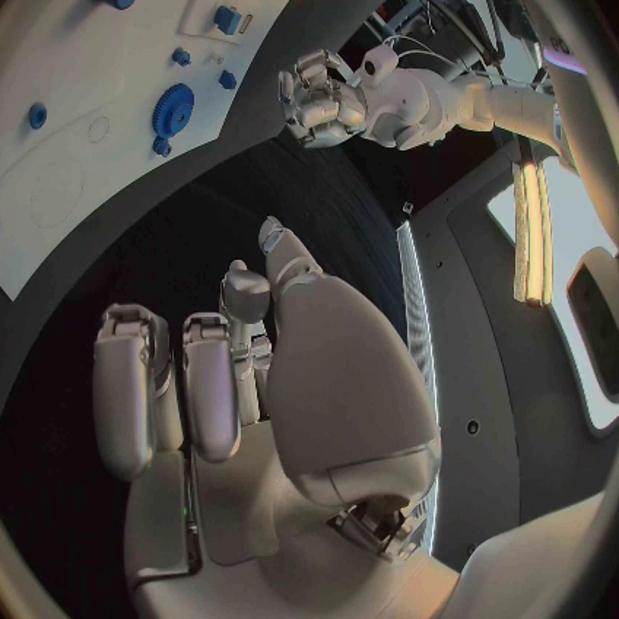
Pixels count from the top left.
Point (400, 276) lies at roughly 83.6 in from the camera.
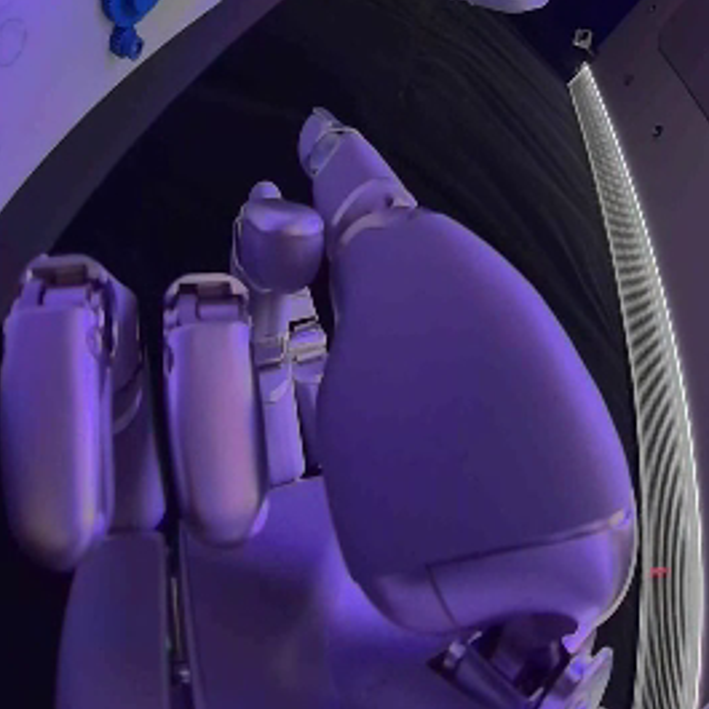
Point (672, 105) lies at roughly 52.1 in from the camera.
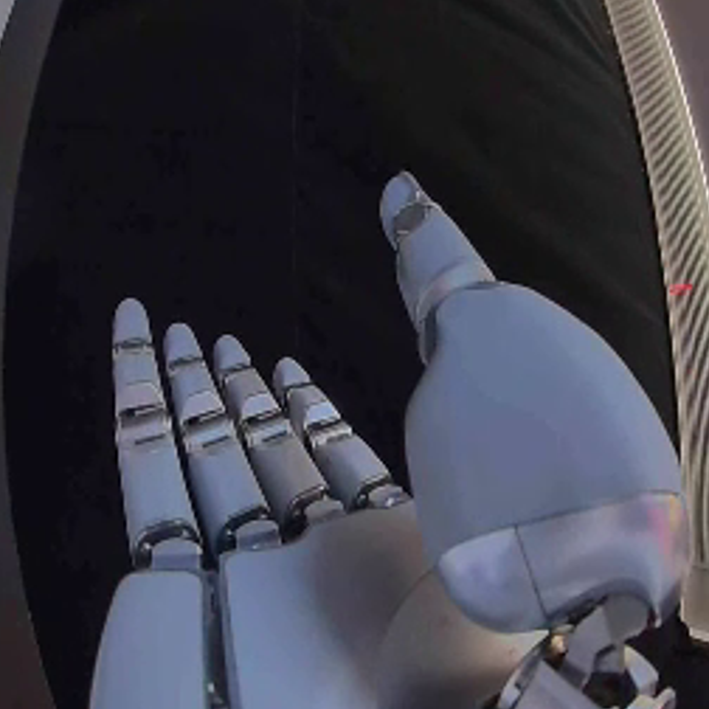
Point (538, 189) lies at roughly 30.9 in from the camera.
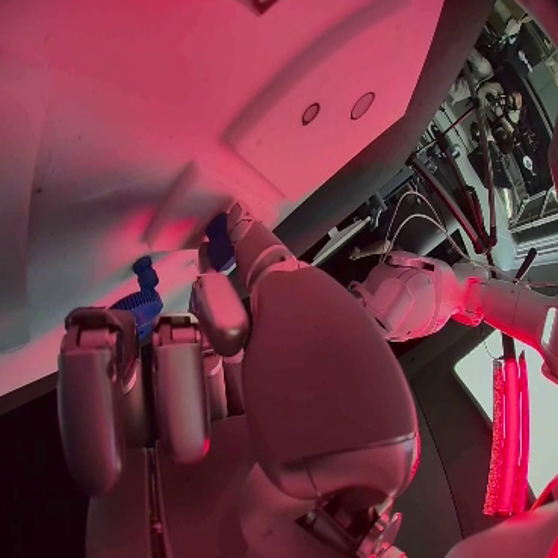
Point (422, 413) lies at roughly 67.6 in from the camera.
